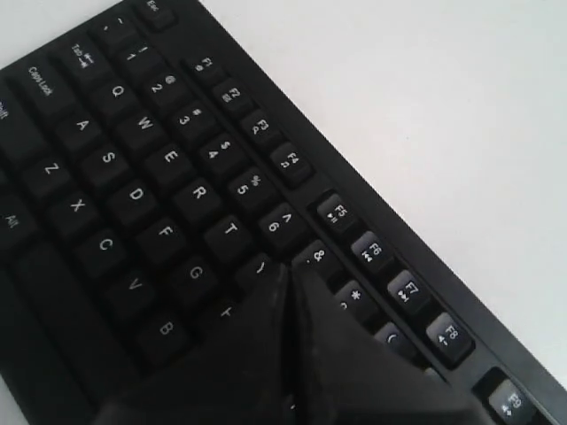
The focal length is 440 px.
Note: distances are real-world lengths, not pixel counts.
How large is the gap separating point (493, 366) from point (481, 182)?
8.5 cm

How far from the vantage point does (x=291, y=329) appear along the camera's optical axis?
0.334 ft

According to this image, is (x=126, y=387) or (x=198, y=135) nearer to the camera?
(x=126, y=387)

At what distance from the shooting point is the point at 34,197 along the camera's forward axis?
6.50 inches

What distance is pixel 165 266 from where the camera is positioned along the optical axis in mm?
158

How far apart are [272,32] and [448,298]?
152 millimetres

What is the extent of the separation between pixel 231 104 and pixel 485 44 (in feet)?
0.475

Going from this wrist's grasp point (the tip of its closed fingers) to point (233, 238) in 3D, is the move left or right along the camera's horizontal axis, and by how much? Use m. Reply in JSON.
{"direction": "left", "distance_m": 0.020}

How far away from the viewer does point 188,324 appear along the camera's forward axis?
0.152 metres

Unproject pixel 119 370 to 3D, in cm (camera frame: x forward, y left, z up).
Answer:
(14.6, 5.4, -5.9)

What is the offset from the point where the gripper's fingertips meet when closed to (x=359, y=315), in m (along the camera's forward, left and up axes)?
(0.035, -0.025, -0.009)

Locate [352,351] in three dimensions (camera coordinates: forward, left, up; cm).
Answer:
(7.1, -1.1, -2.6)

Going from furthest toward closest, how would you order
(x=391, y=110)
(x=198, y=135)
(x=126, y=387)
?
1. (x=391, y=110)
2. (x=198, y=135)
3. (x=126, y=387)

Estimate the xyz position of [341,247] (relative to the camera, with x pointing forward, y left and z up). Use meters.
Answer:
(0.164, -0.022, -0.020)

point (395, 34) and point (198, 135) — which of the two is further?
point (395, 34)

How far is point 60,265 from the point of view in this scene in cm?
15.7

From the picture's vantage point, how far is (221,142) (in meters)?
0.175

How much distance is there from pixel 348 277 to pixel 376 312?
15 mm

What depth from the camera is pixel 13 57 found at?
206 mm

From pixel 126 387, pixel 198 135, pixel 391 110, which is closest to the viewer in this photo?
pixel 126 387

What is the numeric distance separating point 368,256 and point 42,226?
0.396 ft

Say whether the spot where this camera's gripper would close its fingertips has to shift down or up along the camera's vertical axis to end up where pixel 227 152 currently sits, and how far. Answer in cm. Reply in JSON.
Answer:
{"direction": "up", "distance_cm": 5.0}

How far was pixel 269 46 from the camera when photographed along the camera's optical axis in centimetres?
22.2

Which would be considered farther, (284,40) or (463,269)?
(284,40)

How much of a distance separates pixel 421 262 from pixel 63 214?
0.440 ft

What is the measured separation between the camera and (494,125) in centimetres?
21.6

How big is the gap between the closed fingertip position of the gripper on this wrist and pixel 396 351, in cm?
5.3
